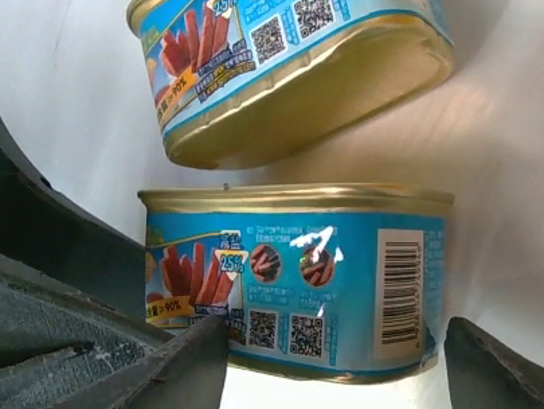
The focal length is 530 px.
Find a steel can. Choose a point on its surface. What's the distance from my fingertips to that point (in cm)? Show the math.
Where the fingertips would meet: pixel (333, 327), depth: about 14.9 cm
Steel can: pixel (323, 275), depth: about 13.2 cm
Ahead = object depth - fingertip depth = 13.2 - 14.9 = -1.7 cm
Right of the fingertips: about -0.2 cm
Down from the fingertips: about -1.5 cm
Distance = sqrt(ahead^2 + right^2 + down^2) = sqrt((-1.7)^2 + (-0.2)^2 + (-1.5)^2) = 2.3 cm
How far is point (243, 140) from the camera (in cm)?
17.1
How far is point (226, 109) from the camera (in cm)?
15.2
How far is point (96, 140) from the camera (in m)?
0.270
